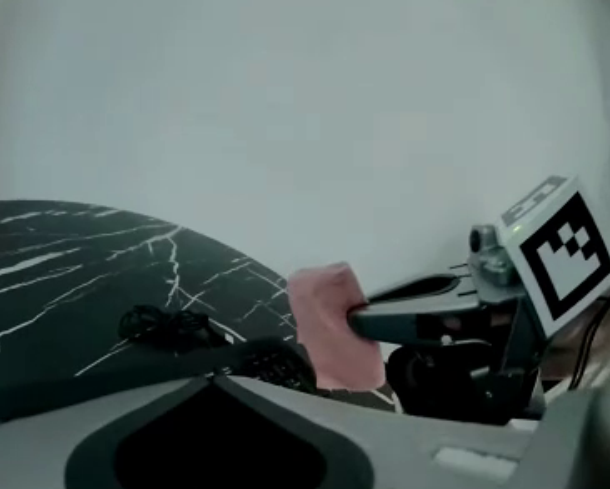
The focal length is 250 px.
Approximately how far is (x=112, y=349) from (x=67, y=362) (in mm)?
45

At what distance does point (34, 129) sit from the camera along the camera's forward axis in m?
0.49

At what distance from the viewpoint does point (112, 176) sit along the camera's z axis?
0.64 metres

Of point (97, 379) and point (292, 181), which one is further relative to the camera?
point (292, 181)

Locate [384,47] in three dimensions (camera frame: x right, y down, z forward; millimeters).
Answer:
(274, -571, 675)

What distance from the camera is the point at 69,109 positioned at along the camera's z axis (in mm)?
516

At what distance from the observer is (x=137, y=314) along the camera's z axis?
212 millimetres

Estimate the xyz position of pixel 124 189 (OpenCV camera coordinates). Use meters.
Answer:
(-0.573, -0.189, 0.661)

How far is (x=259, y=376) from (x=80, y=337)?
0.18 metres

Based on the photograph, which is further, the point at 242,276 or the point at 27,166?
the point at 27,166

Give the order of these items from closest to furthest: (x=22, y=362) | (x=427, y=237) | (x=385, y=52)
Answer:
(x=22, y=362)
(x=385, y=52)
(x=427, y=237)

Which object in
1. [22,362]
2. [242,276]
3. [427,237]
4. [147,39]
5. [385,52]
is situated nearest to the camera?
[22,362]

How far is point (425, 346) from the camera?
0.17 meters

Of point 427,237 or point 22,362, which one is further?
point 427,237

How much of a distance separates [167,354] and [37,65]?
3.442ft

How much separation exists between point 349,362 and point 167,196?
721 mm

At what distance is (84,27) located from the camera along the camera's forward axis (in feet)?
1.43

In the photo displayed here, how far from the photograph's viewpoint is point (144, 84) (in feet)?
1.86

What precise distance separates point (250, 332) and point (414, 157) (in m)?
0.76

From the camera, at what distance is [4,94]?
39.2 cm

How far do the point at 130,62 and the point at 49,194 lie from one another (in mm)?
570

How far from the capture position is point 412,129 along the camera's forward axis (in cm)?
77.9

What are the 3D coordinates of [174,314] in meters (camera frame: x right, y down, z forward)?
(-0.134, 0.076, 0.234)
